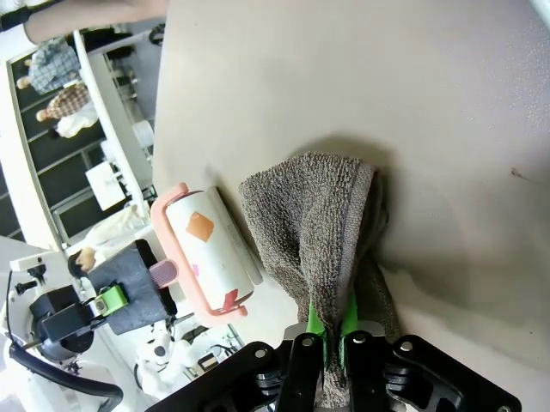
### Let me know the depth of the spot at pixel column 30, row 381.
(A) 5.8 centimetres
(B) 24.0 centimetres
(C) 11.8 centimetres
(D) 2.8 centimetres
B

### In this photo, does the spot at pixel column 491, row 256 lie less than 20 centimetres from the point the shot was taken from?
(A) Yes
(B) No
A

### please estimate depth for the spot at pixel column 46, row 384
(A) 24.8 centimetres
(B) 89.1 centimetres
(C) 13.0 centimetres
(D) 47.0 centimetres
A

